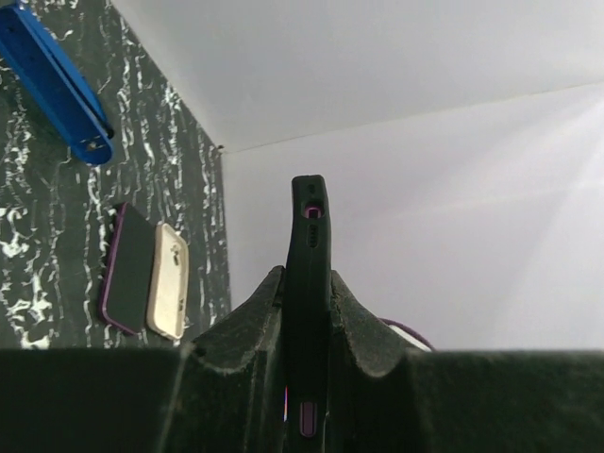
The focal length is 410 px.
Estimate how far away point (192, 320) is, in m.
0.62
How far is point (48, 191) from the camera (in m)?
0.37
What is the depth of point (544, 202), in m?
0.83
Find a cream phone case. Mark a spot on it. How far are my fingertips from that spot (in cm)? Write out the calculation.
Where the fingertips would meet: at (306, 279), depth ≈ 14.9 cm
Cream phone case: at (171, 260), depth ≈ 57.7 cm
Forward = object depth - fingertip depth = 57.7 - 14.9 = 42.8 cm
Right of the fingertips ≈ -19.8 cm
Down from the fingertips ≈ 2.4 cm
Total distance = √(forward² + right² + down²) = √(42.8² + (-19.8)² + 2.4²) = 47.2 cm
